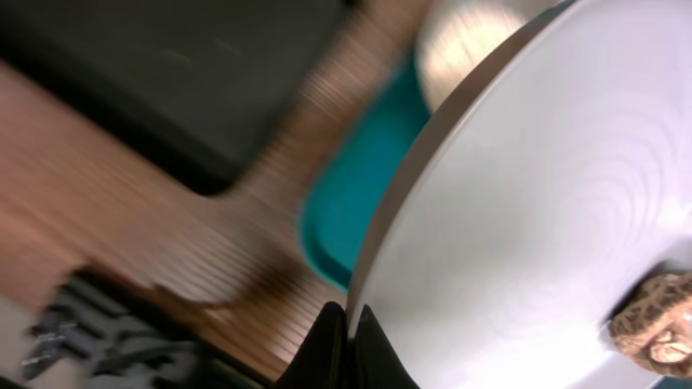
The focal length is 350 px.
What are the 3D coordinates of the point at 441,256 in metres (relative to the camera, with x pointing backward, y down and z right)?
(-0.113, 0.020, 0.030)

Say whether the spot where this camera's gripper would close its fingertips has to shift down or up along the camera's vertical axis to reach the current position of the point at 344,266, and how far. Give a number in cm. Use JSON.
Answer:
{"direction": "down", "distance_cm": 2.4}

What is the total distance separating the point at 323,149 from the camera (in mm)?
277

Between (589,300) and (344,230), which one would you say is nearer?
(589,300)

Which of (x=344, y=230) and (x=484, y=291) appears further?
(x=344, y=230)

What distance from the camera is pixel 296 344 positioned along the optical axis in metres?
0.297

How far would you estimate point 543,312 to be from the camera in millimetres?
147

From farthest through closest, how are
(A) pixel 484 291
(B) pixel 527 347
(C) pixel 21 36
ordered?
(C) pixel 21 36 > (B) pixel 527 347 > (A) pixel 484 291

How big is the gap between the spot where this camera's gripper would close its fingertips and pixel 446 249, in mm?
40

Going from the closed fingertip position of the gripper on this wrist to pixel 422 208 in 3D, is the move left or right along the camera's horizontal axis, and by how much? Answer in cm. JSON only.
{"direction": "right", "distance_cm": 2.3}

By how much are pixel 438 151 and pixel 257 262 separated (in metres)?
0.232

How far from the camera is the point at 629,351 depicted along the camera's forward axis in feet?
0.529

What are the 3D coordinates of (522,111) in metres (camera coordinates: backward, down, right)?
(-0.100, -0.024, 0.050)

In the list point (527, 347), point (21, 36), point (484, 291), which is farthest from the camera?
point (21, 36)

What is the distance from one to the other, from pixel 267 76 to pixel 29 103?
0.588 feet

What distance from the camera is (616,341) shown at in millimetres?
165

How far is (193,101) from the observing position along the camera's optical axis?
0.873ft

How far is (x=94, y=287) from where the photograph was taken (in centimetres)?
27.4

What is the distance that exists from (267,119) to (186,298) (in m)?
0.161

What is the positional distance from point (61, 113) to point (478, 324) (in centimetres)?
31.7

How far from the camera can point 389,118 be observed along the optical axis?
0.275 m

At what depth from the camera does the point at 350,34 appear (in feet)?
0.878

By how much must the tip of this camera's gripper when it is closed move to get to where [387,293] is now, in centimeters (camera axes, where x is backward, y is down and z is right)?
(-1.3, -0.4, 1.3)

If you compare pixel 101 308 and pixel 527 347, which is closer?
pixel 527 347

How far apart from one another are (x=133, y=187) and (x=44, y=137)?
0.074m

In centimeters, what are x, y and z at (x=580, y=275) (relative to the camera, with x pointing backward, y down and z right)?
(-14.4, 3.3, 9.6)

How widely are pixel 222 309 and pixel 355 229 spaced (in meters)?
0.129
